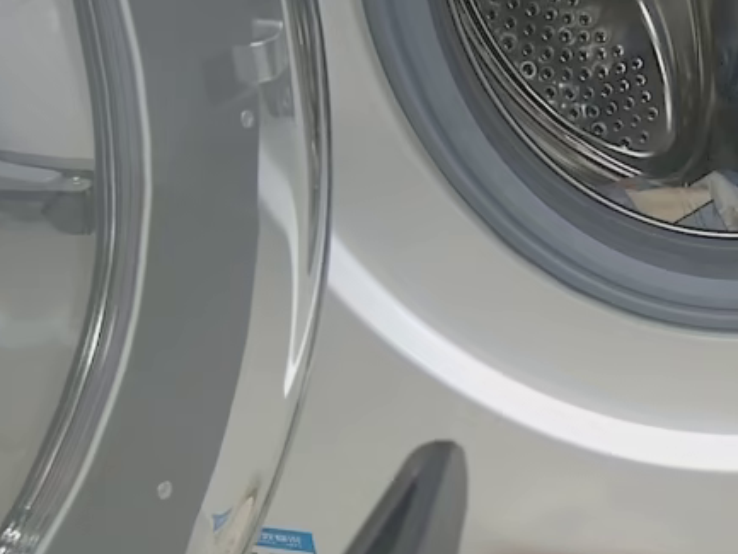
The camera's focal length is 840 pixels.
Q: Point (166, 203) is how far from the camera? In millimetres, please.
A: 279
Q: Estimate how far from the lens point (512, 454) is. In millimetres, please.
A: 434
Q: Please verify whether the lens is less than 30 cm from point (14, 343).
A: Yes
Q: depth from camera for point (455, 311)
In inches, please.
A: 16.5
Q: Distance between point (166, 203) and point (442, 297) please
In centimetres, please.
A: 17.0
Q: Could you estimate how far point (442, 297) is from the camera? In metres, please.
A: 0.418
